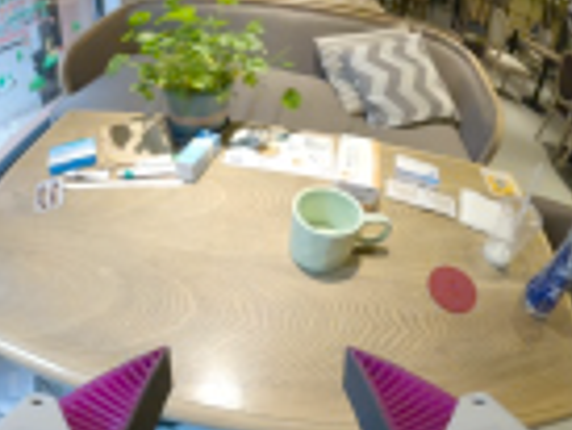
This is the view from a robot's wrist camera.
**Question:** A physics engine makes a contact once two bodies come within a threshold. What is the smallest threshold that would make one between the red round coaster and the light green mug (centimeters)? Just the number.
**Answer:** 9

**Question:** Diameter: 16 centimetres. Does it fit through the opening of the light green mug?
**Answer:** nope

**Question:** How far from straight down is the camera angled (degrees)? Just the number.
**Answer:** 47

